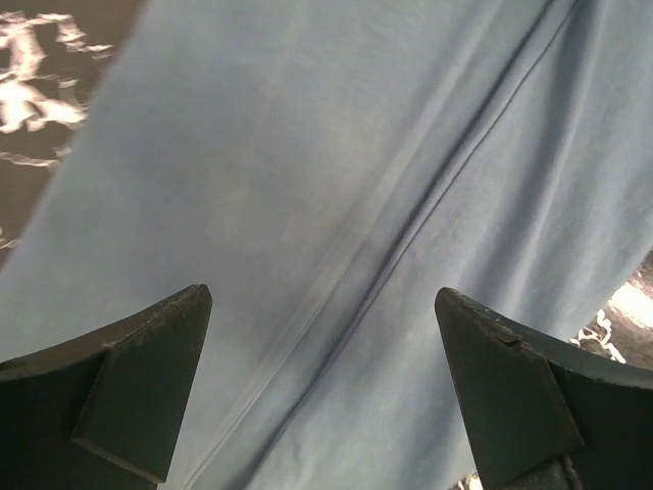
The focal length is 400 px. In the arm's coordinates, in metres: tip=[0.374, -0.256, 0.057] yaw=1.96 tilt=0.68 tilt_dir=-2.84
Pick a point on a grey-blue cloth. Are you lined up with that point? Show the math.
Grey-blue cloth: pixel (332, 160)
Spot straight below the gripper: (318, 274)
Error right in the image ≈ 0.006 m
Error up in the image ≈ 0.052 m
Image right, in the arm's axes = (cos(yaw), sin(yaw)) = (cos(1.96), sin(1.96)) = (-0.379, 0.925)
Image up, in the arm's axes = (-sin(yaw), cos(yaw)) = (-0.925, -0.379)
Move = error right · image right + error up · image up = 0.006 · (-0.379, 0.925) + 0.052 · (-0.925, -0.379) = (-0.050, -0.014) m
Goal = tip + move = (0.374, -0.256) + (-0.050, -0.014) = (0.324, -0.270) m
Length of the move = √((-0.050)² + (-0.014)²) = 0.052 m
Lined up (within 0.02 m)? 0.052 ≥ 0.02, so no
